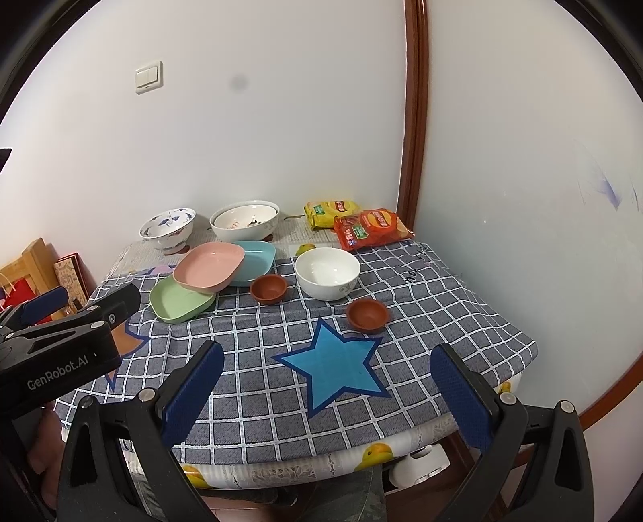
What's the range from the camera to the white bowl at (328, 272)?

50.6 centimeters

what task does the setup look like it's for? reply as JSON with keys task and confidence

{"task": "picking up or sorting tableware and packets on a table", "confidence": "low"}

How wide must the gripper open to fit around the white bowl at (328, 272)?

12.1 centimeters

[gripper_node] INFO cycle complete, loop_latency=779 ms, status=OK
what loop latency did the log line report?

779 ms

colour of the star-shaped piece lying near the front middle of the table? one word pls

Blue

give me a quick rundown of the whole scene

A small table with a checked cloth stands against white walls, holding an assortment of bowls and dishes, a flat star shape and two snack-style packets. Dark gripper arms with blue pads reach in from the lower part of the frame, and there's a light switch on the wall.

